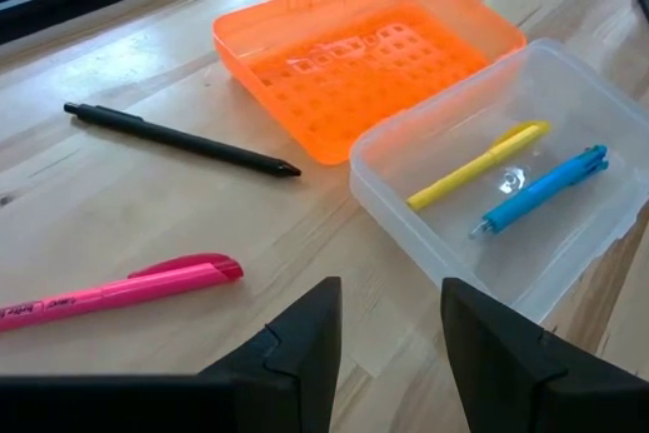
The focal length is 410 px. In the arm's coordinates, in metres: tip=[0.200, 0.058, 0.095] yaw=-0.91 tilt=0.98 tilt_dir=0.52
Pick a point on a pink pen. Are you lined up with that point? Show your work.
Pink pen: at (95, 292)
Going straight down, the gripper lands at: (340, 391)
Gap right in the image ~ -0.116 m
Gap up in the image ~ 0.036 m
Image right, in the arm's axes = (cos(yaw), sin(yaw)) = (cos(-0.91), sin(-0.91)) = (0.614, -0.790)
Image up, in the arm's axes = (-sin(yaw), cos(yaw)) = (0.790, 0.614)
Move = gap right * image right + gap up * image up = -0.116 * (0.614, -0.790) + 0.036 * (0.790, 0.614) = (-0.043, 0.114) m
New position = tip + move = (0.200, 0.058) + (-0.043, 0.114) = (0.157, 0.172) m
Distance to move = sqrt((-0.043)**2 + 0.114**2) = 0.122 m
Lined up (within 0.02 m)? 0.122 >= 0.02, so no
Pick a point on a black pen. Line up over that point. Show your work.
Black pen: at (183, 139)
Going straight down, the gripper lands at: (340, 391)
Gap right in the image ~ -0.101 m
Gap up in the image ~ 0.137 m
Image right, in the arm's axes = (cos(yaw), sin(yaw)) = (cos(-0.91), sin(-0.91)) = (0.614, -0.790)
Image up, in the arm's axes = (-sin(yaw), cos(yaw)) = (0.790, 0.614)
Move = gap right * image right + gap up * image up = -0.101 * (0.614, -0.790) + 0.137 * (0.790, 0.614) = (0.046, 0.164) m
New position = tip + move = (0.200, 0.058) + (0.046, 0.164) = (0.246, 0.222) m
Distance to move = sqrt(0.046**2 + 0.164**2) = 0.170 m
Lined up to begin with (within 0.02 m)? 0.170 >= 0.02, so no
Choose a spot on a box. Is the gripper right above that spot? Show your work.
Box: at (595, 214)
Going straight down, the gripper lands at: (340, 391)
Gap right in the image ~ 0.174 m
Gap up in the image ~ 0.122 m
Image right, in the arm's axes = (cos(yaw), sin(yaw)) = (cos(-0.91), sin(-0.91)) = (0.614, -0.790)
Image up, in the arm's axes = (-sin(yaw), cos(yaw)) = (0.790, 0.614)
Move = gap right * image right + gap up * image up = 0.174 * (0.614, -0.790) + 0.122 * (0.790, 0.614) = (0.203, -0.063) m
New position = tip + move = (0.200, 0.058) + (0.203, -0.063) = (0.403, -0.005) m
Distance to move = sqrt(0.203**2 + (-0.063)**2) = 0.213 m
Lined up (within 0.02 m)? 0.213 >= 0.02, so no
